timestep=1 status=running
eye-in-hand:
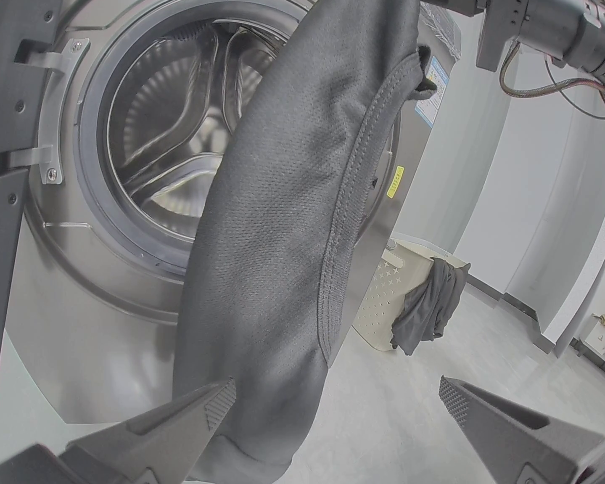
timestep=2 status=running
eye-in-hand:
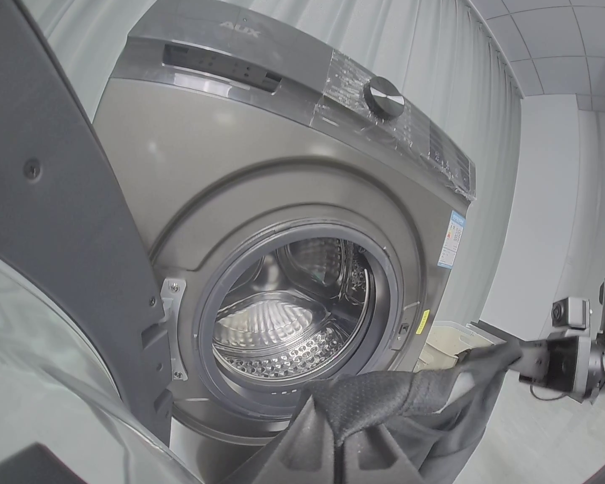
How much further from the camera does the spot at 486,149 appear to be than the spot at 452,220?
Seen from the camera, the spot at 486,149 lies further off than the spot at 452,220 by about 94.0 centimeters.
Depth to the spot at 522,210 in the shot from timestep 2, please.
The picture puts the spot at 522,210 in the shot from timestep 2 at a depth of 163.6 centimeters.
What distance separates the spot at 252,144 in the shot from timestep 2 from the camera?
The estimated depth of the spot at 252,144 in the shot from timestep 2 from the camera is 21.6 centimeters.
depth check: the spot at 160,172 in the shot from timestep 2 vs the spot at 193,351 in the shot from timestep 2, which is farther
Between the spot at 160,172 in the shot from timestep 2 and the spot at 193,351 in the shot from timestep 2, the greater distance from the camera belongs to the spot at 193,351 in the shot from timestep 2.
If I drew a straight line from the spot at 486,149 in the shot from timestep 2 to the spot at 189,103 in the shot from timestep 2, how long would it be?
The 3D distance between the spot at 486,149 in the shot from timestep 2 and the spot at 189,103 in the shot from timestep 2 comes to 198.3 centimeters.
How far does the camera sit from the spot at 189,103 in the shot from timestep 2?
The distance from the camera to the spot at 189,103 in the shot from timestep 2 is 18.5 centimeters.
